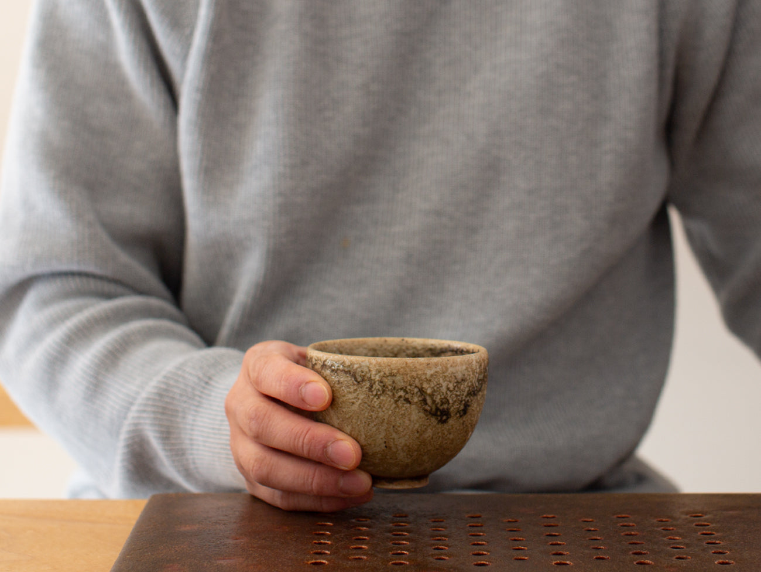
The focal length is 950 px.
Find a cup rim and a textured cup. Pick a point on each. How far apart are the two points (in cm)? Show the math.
Cup rim: at (430, 342), depth ≈ 49.0 cm
Textured cup: at (403, 401), depth ≈ 42.9 cm
Difference across the image ≈ 2.8 cm
Depth difference = 49.0 − 42.9 = 6.1 cm
Total distance = √(difference across the image² + depth difference²) = √(2.8² + 6.1²) = 6.7 cm
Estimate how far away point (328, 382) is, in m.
0.44
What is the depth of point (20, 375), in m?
0.63
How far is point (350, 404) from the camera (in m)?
0.43
